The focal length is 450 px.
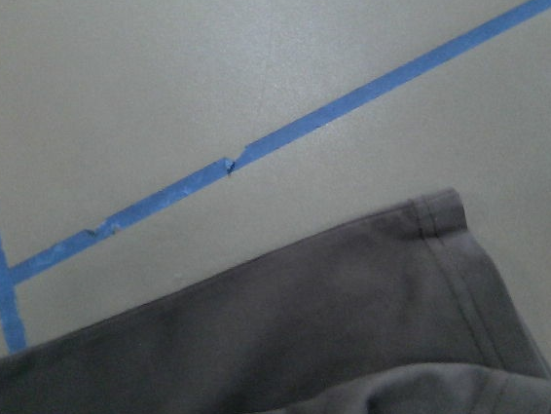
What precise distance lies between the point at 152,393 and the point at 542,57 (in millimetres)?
253

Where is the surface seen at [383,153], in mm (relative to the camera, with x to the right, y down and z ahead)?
(54, -27, 225)

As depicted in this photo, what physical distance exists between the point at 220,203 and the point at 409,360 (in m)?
0.112

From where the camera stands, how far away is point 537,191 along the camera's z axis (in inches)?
8.20

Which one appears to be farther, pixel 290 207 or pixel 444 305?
pixel 290 207

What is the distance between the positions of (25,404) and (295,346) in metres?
0.122

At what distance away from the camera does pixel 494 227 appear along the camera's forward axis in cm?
20.5

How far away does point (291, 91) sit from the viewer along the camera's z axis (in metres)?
0.244

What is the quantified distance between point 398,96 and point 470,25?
61 millimetres

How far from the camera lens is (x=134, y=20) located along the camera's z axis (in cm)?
27.7

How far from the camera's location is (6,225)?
9.25 inches

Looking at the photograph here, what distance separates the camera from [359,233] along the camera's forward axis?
0.209m

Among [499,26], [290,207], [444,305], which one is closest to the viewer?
[444,305]

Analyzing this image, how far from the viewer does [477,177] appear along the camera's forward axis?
0.702 feet

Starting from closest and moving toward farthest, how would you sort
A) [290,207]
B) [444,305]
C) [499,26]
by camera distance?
1. [444,305]
2. [290,207]
3. [499,26]

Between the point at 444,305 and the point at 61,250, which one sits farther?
the point at 61,250

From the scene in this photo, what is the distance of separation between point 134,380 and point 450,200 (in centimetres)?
16.5

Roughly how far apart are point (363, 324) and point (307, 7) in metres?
0.184

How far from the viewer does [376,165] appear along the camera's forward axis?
22.3 centimetres

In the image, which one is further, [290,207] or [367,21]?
[367,21]

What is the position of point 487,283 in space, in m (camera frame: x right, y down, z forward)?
(0.092, 0.034, 0.196)

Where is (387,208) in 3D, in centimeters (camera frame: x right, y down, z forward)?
(5.3, 0.1, 21.3)

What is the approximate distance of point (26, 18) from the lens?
289 mm
